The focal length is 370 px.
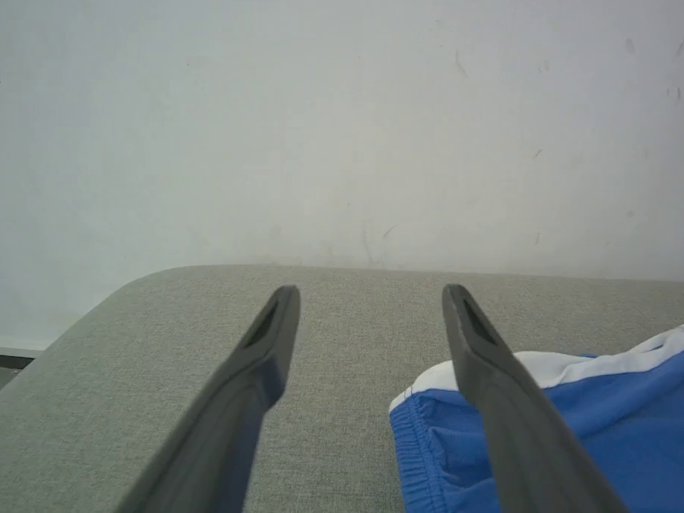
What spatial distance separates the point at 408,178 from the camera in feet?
1.69

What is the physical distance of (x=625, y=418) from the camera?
0.21 metres

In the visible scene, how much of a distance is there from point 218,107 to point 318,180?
166 mm

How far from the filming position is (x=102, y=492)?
229mm

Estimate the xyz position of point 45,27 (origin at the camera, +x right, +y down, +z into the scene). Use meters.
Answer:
(-0.393, -0.303, 0.497)

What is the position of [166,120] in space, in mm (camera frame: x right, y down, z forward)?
(-246, -191, 535)

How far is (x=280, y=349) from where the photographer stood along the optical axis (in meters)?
0.09

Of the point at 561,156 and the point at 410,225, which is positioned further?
the point at 410,225

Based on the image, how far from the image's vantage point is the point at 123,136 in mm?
559

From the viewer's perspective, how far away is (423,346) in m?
0.30

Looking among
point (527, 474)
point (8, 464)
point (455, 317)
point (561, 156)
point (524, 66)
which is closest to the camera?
point (527, 474)

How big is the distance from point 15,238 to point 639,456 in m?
0.92

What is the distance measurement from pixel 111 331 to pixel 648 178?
2.210ft

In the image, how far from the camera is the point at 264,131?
518mm

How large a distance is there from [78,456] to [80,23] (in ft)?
1.70

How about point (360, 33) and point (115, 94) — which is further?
point (115, 94)

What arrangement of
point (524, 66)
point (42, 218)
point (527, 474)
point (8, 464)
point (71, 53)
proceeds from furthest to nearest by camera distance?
point (42, 218)
point (71, 53)
point (524, 66)
point (8, 464)
point (527, 474)

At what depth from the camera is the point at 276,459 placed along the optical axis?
231 millimetres

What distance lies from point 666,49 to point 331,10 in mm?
405

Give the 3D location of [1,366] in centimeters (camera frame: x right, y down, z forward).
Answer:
(-81.0, 26.3, 93.6)

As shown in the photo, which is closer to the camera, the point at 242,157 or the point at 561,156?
the point at 561,156

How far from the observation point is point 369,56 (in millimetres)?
444

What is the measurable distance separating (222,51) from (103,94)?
191mm
